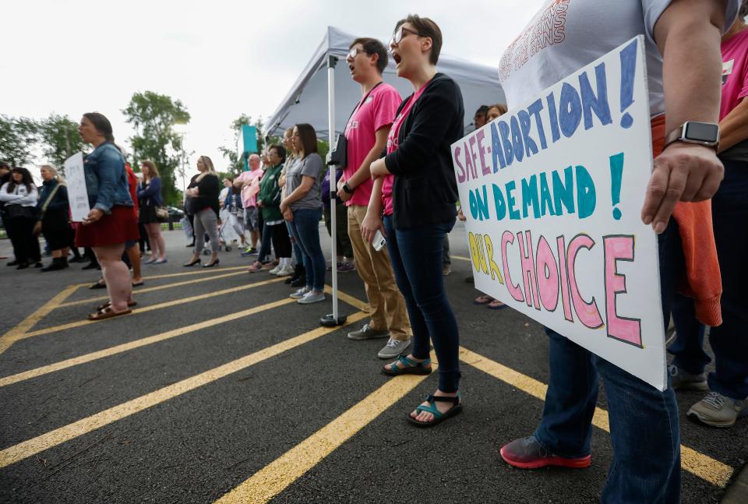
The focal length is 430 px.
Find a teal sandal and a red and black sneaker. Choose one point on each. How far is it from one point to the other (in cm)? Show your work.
Teal sandal: at (436, 411), depth: about 139.8 cm
Red and black sneaker: at (538, 456), depth: about 117.7 cm
Difference in the image plane: about 24.9 cm
Depth difference = 139.8 - 117.7 = 22.1 cm
Total distance = sqrt(difference in the image plane^2 + depth difference^2) = sqrt(24.9^2 + 22.1^2) = 33.3 cm
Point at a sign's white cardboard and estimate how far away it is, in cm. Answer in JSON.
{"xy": [573, 210], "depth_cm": 87.9}
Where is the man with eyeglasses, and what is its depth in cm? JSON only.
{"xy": [358, 195], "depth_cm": 198.9}
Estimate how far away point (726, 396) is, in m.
1.35
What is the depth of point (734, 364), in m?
1.33
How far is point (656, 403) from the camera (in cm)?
80.5
